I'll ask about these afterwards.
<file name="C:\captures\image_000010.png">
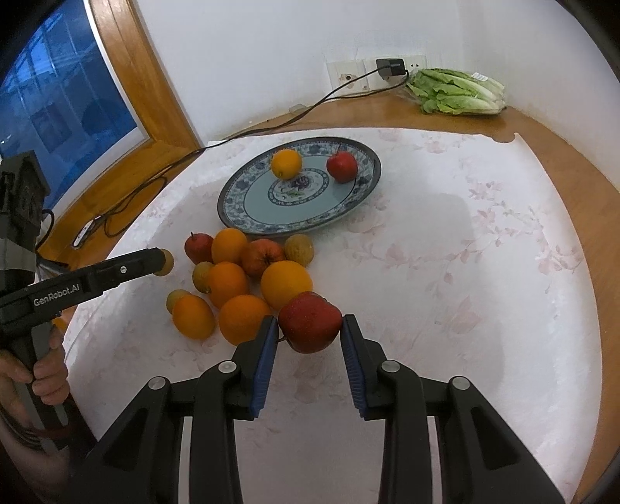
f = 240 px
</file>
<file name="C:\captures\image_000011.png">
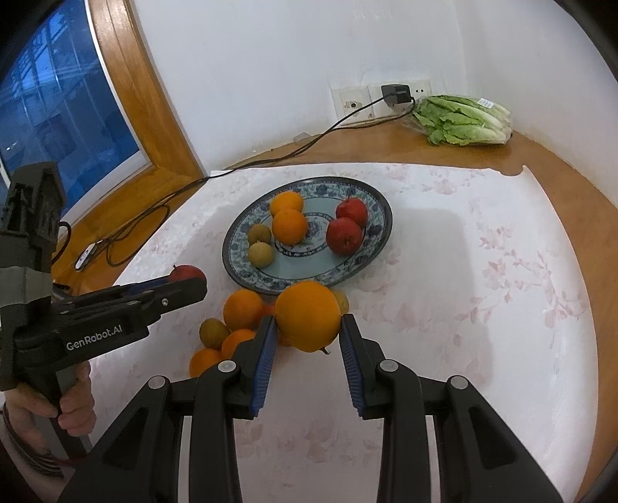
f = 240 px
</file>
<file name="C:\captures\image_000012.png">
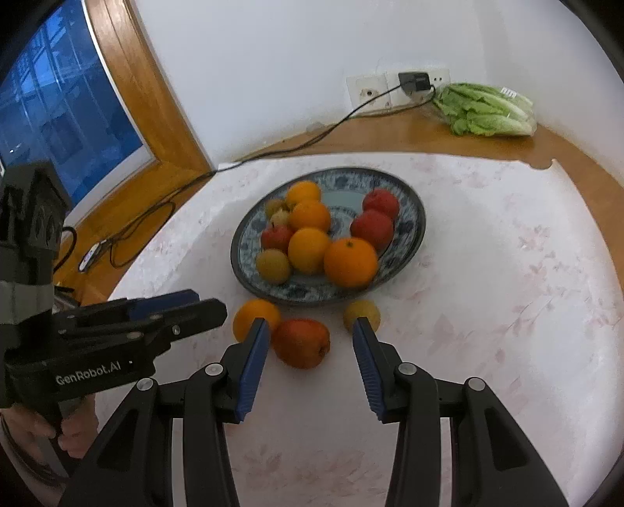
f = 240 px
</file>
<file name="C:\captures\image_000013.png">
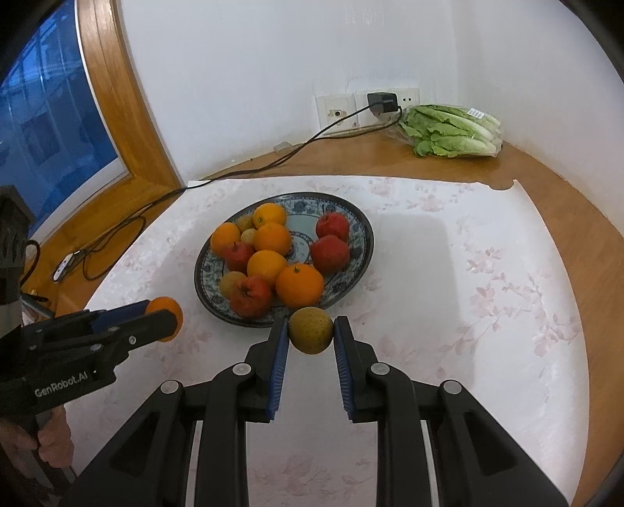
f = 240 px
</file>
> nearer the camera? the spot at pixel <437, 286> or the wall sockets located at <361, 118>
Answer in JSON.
{"value": "spot at pixel <437, 286>"}
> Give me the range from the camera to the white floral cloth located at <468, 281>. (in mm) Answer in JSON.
{"value_mm": 173}
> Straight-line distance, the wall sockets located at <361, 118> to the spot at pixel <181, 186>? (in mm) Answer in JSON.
{"value_mm": 430}
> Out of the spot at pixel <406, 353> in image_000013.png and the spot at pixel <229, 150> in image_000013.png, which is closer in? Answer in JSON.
{"value": "spot at pixel <406, 353> in image_000013.png"}
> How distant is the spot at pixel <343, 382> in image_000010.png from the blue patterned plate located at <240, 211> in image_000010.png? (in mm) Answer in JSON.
{"value_mm": 190}
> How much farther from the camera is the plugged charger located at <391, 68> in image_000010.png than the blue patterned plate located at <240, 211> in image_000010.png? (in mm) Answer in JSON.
{"value_mm": 119}
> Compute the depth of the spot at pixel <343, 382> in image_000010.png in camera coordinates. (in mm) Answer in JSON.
{"value_mm": 126}
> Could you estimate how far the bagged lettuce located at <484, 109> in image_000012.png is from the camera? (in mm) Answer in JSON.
{"value_mm": 260}
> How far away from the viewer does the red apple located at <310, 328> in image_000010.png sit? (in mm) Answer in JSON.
{"value_mm": 105}
